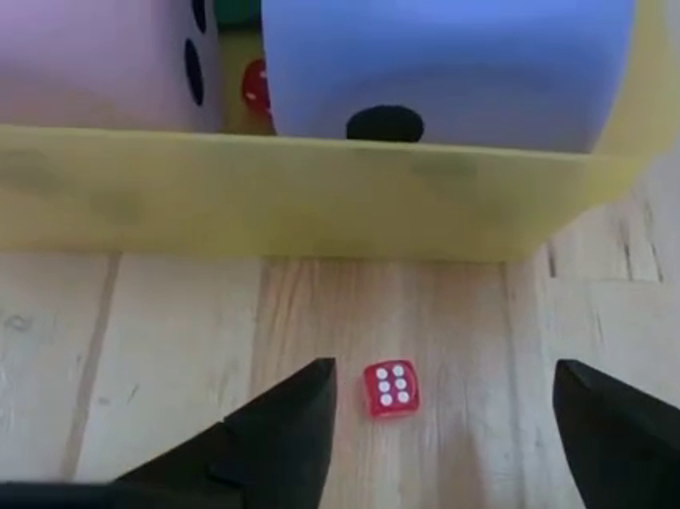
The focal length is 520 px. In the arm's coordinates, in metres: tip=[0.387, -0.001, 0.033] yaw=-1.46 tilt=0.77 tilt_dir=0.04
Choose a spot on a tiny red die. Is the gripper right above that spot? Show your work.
Tiny red die: pixel (392, 389)
Going straight down, the gripper lands at: (424, 416)
Gap right in the image ≈ -0.010 m
Gap up in the image ≈ 0.004 m
Image right, in the arm's axes = (cos(yaw), sin(yaw)) = (cos(-1.46), sin(-1.46)) = (0.111, -0.994)
Image up, in the arm's axes = (-sin(yaw), cos(yaw)) = (0.994, 0.111)
Move = gap right × image right + gap up × image up = -0.010 × (0.111, -0.994) + 0.004 × (0.994, 0.111) = (0.003, 0.010) m
Goal = tip + move = (0.387, -0.001) + (0.003, 0.010) = (0.390, 0.009) m
Distance to move = √(0.003² + 0.010²) = 0.010 m
Lined up (within 0.02 m)? 0.010 < 0.02, so yes
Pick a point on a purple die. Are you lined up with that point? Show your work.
Purple die: pixel (445, 66)
Going straight down, the gripper lands at: (424, 416)
Gap right in the image ≈ -0.004 m
Gap up in the image ≈ 0.053 m
Image right, in the arm's axes = (cos(yaw), sin(yaw)) = (cos(-1.46), sin(-1.46)) = (0.111, -0.994)
Image up, in the arm's axes = (-sin(yaw), cos(yaw)) = (0.994, 0.111)
Move = gap right × image right + gap up × image up = -0.004 × (0.111, -0.994) + 0.053 × (0.994, 0.111) = (0.052, 0.010) m
Goal = tip + move = (0.387, -0.001) + (0.052, 0.010) = (0.439, 0.009) m
Distance to move = √(0.052² + 0.010²) = 0.053 m
Lined up (within 0.02 m)? 0.053 ≥ 0.02, so no
